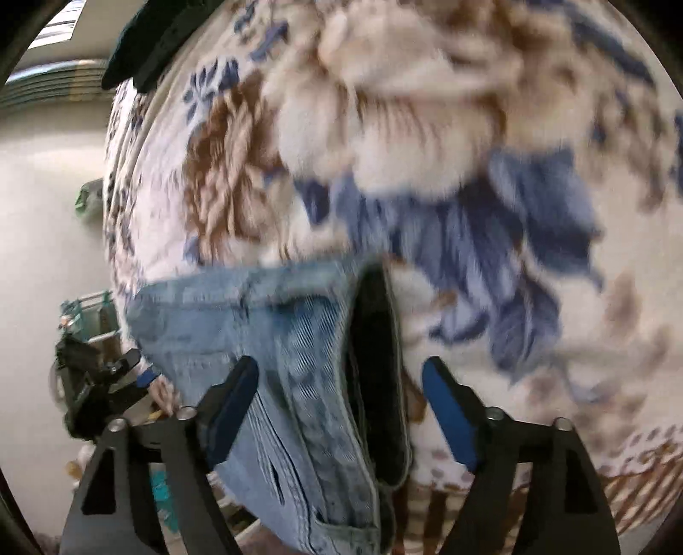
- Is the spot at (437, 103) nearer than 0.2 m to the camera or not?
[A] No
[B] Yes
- B
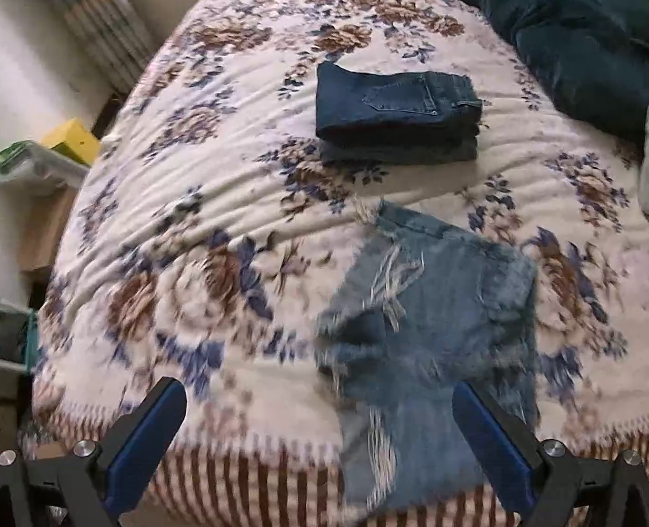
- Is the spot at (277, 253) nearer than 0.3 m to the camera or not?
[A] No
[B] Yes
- A
